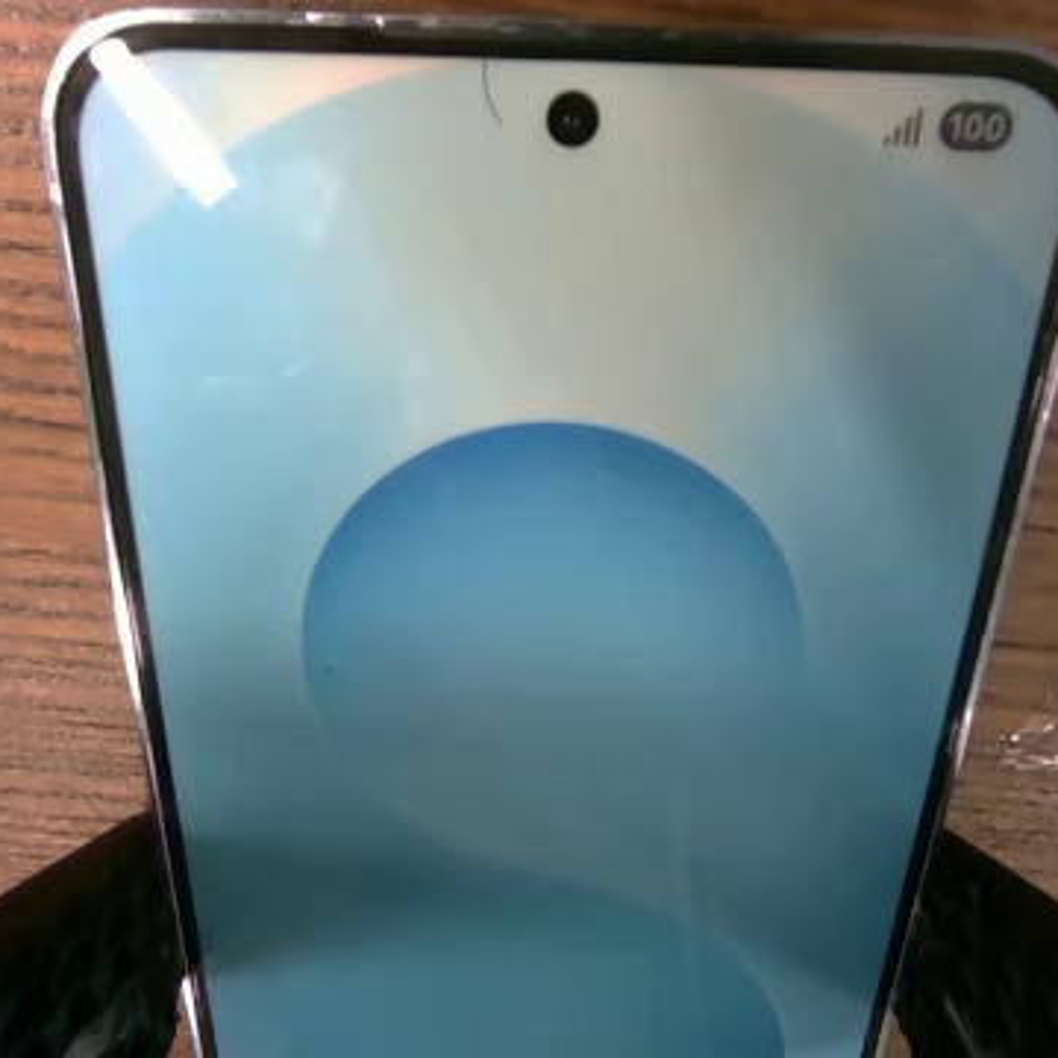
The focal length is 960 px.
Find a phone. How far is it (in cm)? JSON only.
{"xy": [571, 310], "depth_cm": 6.5}
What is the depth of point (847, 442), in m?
0.069
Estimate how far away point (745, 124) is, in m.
0.061
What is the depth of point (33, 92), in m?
0.069
